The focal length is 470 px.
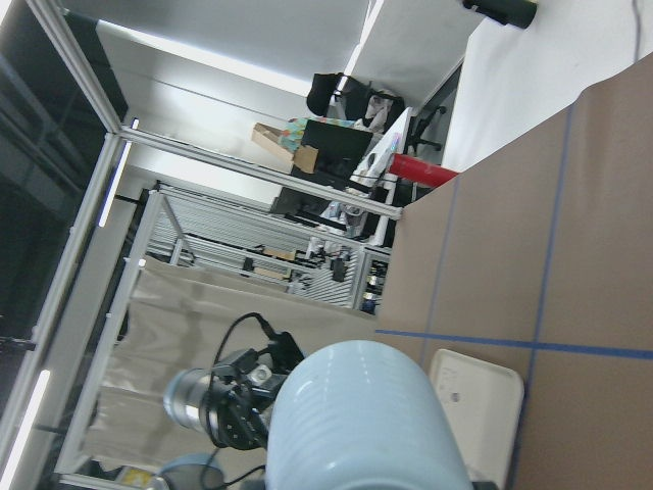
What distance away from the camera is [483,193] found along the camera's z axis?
100.7 cm

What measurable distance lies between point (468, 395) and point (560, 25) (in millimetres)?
863

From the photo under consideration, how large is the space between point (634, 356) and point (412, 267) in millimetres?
785

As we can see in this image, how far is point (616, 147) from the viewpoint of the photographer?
25.38 inches

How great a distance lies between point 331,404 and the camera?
0.491 ft

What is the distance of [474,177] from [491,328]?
1.266 feet

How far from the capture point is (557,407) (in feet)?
2.038

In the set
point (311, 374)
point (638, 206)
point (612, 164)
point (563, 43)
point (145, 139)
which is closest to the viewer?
point (311, 374)

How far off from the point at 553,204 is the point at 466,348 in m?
0.313

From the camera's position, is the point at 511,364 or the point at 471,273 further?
the point at 471,273

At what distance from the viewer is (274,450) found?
150mm

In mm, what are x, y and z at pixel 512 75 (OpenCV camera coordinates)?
(495, -451, 1263)

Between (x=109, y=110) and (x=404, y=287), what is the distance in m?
0.916

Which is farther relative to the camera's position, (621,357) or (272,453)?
(621,357)

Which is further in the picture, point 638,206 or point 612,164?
point 612,164

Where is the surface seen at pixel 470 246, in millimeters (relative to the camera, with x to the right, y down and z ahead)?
(301, 6, 993)

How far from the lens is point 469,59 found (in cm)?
160.9

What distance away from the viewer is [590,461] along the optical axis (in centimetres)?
54.6

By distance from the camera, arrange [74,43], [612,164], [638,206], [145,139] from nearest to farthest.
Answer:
[638,206]
[612,164]
[74,43]
[145,139]

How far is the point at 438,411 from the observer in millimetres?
157

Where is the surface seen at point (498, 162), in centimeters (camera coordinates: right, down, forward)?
(35.3, -16.7, 97.7)

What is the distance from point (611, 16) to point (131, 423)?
1974 mm

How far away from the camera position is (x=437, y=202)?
1.254 metres
